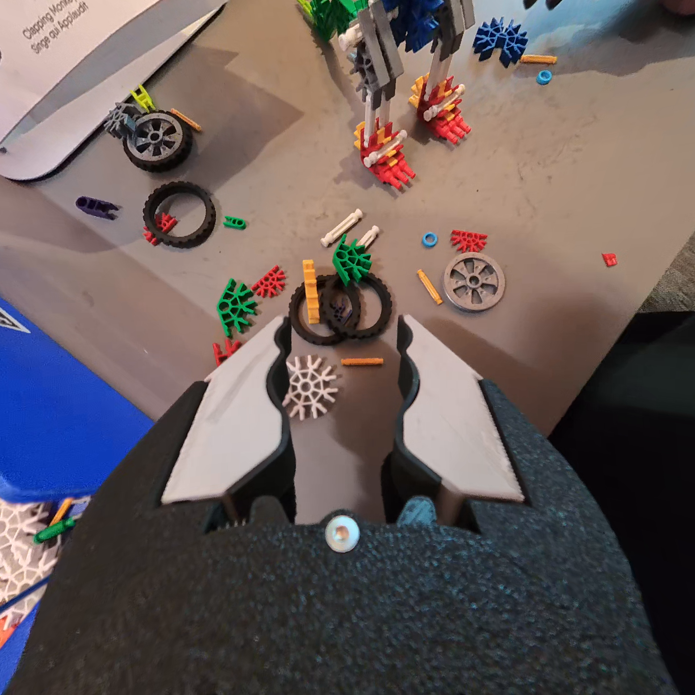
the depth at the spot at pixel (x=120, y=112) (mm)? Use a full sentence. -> Seen from the camera, the spot at pixel (x=120, y=112) lies at a depth of 199 mm.
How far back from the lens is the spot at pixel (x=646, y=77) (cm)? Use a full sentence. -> From the viewpoint of this photo, the spot at pixel (x=646, y=77) is 21.4 cm away.
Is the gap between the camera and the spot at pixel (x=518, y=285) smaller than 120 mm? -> no
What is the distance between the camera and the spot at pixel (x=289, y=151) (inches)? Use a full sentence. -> In this image, the depth of the spot at pixel (x=289, y=151) is roughly 8.1 in.
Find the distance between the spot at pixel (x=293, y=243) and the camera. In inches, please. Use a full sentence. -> The z-distance from the camera to the spot at pixel (x=293, y=243) is 7.7 in.
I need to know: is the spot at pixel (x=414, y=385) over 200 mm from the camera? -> no
